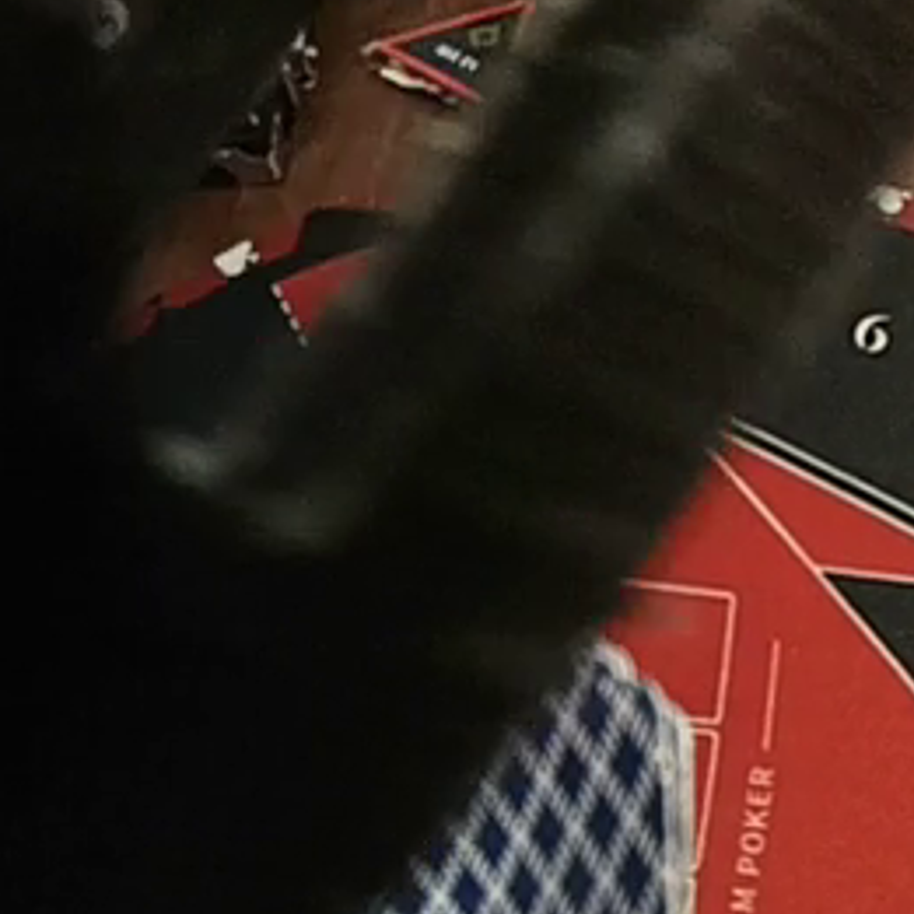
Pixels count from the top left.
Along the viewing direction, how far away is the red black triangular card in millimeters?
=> 381 millimeters
